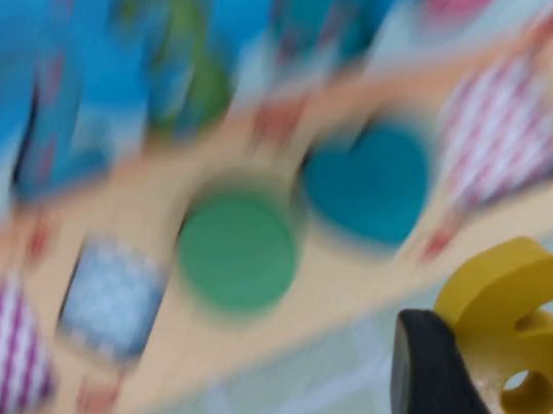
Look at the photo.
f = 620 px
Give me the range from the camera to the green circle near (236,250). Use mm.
191
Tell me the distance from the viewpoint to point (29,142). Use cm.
18.9
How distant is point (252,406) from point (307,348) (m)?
0.026
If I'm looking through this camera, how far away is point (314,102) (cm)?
19.3
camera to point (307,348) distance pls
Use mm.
197
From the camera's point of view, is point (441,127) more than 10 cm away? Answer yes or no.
Yes
